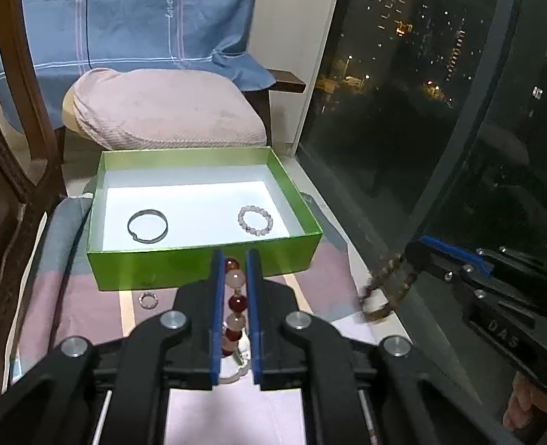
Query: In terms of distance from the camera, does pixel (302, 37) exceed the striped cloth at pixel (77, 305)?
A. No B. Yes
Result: B
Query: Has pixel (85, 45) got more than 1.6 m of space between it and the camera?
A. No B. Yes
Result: A
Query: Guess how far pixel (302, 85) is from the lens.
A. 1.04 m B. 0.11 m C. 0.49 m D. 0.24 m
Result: A
